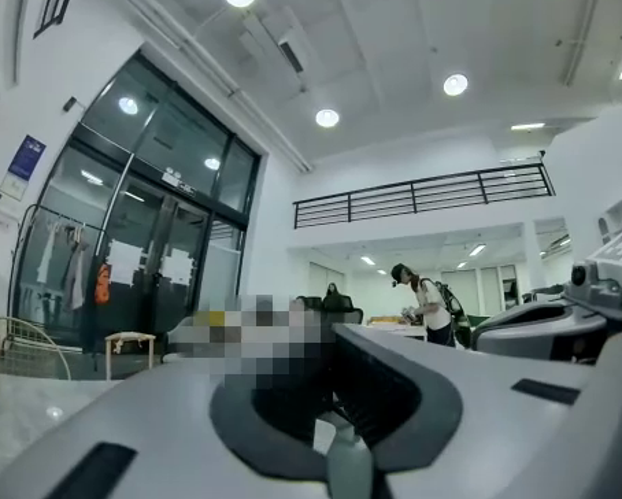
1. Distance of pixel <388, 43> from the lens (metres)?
2.72
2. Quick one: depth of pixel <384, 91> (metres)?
3.83
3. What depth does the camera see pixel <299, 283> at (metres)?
5.46
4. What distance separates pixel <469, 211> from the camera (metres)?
3.29
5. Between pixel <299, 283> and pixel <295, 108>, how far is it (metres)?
4.55
